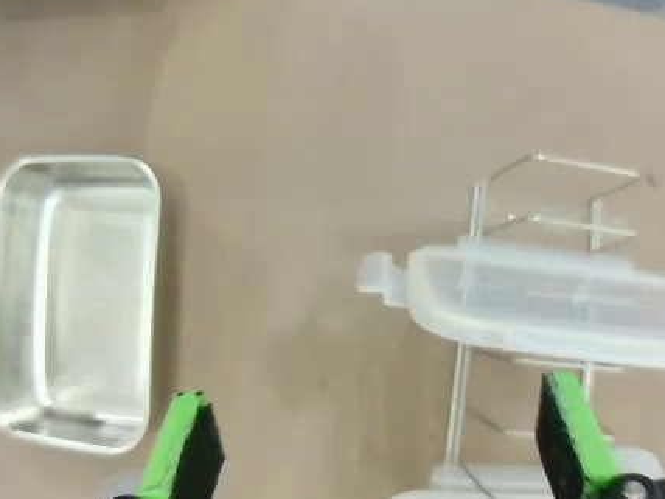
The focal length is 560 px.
Q: How far from the camera would you say the point at x=117, y=285 is?
A: 39.1 centimetres.
Q: Measure how far the point at x=188, y=412 and the point at x=459, y=364 are from each other.
A: 27.6 centimetres.
Q: I'm checking: the point at x=83, y=350 further than 88 centimetres from the camera? True or false?
A: False.
